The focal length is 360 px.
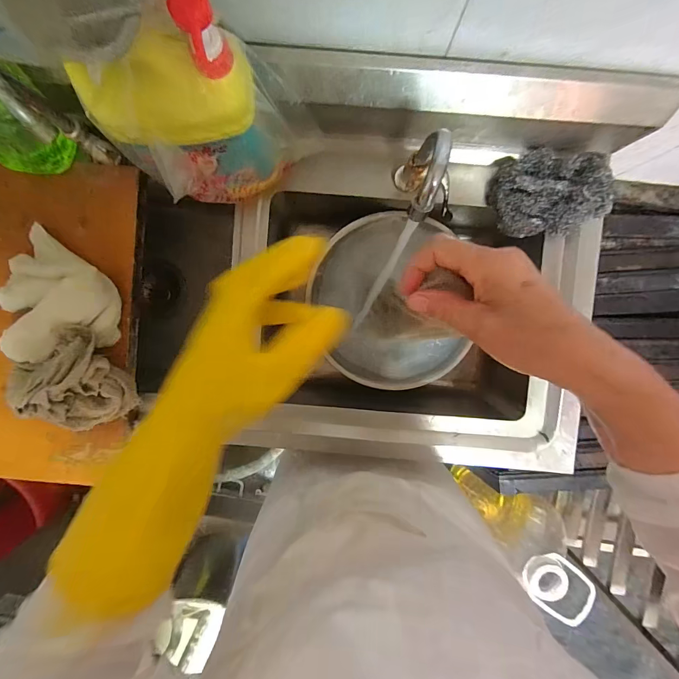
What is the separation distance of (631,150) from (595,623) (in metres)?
1.809

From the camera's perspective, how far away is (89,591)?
250mm

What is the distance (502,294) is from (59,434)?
607 millimetres

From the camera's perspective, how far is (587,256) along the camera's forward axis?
510 millimetres

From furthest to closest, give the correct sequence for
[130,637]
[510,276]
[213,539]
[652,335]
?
[213,539]
[652,335]
[130,637]
[510,276]

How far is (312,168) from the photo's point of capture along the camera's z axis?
508 mm

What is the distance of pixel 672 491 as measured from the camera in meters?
0.231

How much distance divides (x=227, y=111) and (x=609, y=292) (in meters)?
0.745

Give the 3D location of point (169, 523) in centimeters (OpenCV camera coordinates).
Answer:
(-12.6, 13.5, 27.1)

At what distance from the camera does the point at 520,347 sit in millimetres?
238

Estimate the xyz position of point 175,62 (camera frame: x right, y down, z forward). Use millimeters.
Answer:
(-129, -219, 274)

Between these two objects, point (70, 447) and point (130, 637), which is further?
point (70, 447)

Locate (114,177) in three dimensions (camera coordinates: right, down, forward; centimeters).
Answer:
(-30.5, -22.0, 47.7)

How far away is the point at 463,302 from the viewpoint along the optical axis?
0.813ft

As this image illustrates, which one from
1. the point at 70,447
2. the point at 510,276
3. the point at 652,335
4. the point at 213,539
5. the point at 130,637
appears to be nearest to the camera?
the point at 510,276

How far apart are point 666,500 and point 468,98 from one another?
1.377 feet

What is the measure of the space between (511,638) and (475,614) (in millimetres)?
20

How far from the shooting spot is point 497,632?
214mm

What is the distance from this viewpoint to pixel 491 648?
0.203 metres

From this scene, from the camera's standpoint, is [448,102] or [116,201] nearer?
[448,102]

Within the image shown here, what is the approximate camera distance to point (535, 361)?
0.237m

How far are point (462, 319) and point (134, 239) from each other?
0.461 m

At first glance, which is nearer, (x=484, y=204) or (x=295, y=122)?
(x=295, y=122)
